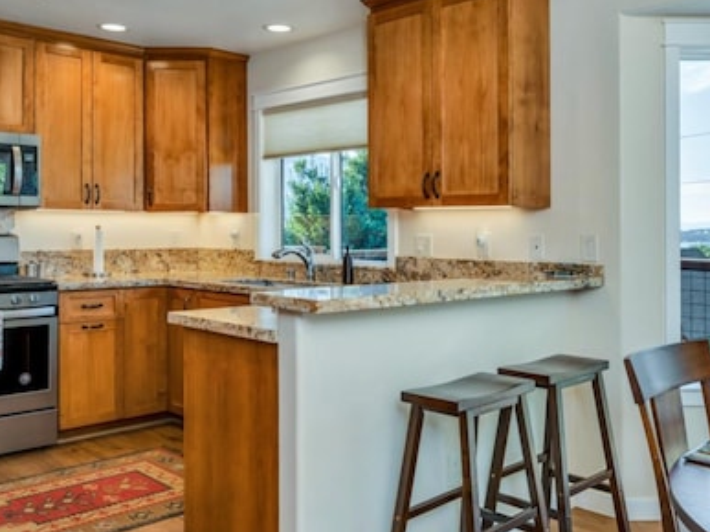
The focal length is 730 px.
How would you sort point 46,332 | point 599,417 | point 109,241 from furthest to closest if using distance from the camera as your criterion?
1. point 109,241
2. point 46,332
3. point 599,417

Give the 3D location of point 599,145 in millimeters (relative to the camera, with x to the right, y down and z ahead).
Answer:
(1083, -534, 3200)

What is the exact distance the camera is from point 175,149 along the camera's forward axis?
4948 mm

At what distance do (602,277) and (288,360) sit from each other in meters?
1.61

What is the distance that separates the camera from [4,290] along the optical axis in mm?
3994

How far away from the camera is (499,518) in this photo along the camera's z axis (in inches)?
97.7

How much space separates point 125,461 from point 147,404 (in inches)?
27.8

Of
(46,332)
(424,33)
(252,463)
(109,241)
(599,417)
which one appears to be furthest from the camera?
(109,241)

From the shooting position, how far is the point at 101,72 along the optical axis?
4697mm

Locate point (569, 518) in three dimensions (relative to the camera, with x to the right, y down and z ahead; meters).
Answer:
(0.76, 0.90, 2.62)

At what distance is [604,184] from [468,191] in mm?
595

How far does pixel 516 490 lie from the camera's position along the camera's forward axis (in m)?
3.12

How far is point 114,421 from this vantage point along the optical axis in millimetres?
4529

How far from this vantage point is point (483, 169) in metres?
3.25

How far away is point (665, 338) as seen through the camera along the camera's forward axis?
3.19 metres

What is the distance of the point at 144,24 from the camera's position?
4.29m

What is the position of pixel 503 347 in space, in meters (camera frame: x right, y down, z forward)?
(0.61, 0.33, 3.00)

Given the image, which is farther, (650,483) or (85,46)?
(85,46)

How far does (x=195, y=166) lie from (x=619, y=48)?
2933mm

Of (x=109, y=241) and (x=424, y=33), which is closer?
(x=424, y=33)

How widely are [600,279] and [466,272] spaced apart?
73cm

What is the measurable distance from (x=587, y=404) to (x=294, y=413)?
5.28 feet
